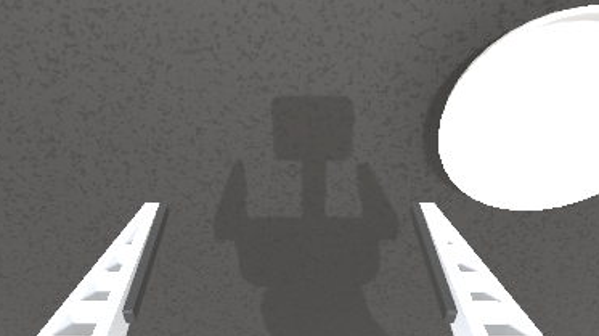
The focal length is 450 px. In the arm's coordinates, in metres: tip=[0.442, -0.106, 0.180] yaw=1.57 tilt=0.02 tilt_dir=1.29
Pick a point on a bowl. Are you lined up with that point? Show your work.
Bowl: pixel (565, 107)
Going straight down, the gripper lands at: (285, 29)
Error right in the image ≈ 0.164 m
Error up in the image ≈ -0.048 m
Image right, in the arm's axes = (cos(yaw), sin(yaw)) = (cos(1.57), sin(1.57)) = (0.001, 1.000)
Image up, in the arm's axes = (-sin(yaw), cos(yaw)) = (-1.000, 0.001)
Move = error right × image right + error up × image up = 0.164 × (0.001, 1.000) + (-0.048) × (-1.000, 0.001) = (0.048, 0.164) m
Goal = tip + move = (0.442, -0.106) + (0.048, 0.164) = (0.490, 0.058) m
Distance to move = √(0.048² + 0.164²) = 0.171 m
Lined up (within 0.02 m)? 0.171 ≥ 0.02, so no
